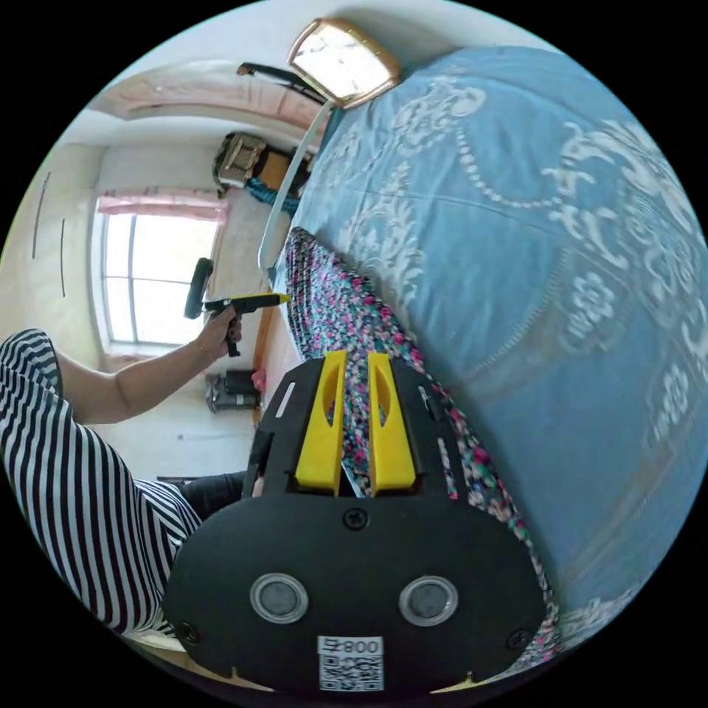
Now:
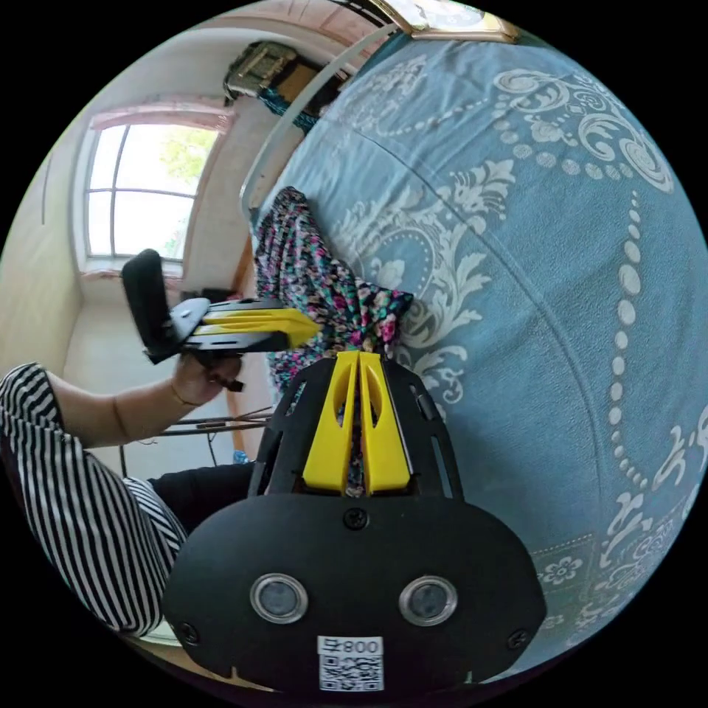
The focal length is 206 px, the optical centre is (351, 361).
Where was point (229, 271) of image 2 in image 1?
[248, 351]
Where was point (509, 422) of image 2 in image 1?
[451, 242]
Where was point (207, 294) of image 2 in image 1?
[229, 374]
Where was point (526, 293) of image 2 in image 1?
[427, 199]
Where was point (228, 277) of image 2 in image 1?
[249, 358]
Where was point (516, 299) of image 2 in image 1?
[425, 203]
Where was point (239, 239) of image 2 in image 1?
[253, 320]
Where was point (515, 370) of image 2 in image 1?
[439, 224]
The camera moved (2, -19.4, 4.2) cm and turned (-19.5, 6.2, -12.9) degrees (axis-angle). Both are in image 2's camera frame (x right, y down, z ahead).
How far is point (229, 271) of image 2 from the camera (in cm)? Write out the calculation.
Same point in image 1: (248, 351)
Lens distortion: too large to triangulate
Depth by eye ≈ 242.5 cm
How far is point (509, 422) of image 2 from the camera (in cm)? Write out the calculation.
Same point in image 1: (451, 242)
Lens distortion: too large to triangulate
Depth by eye ≈ 10.4 cm
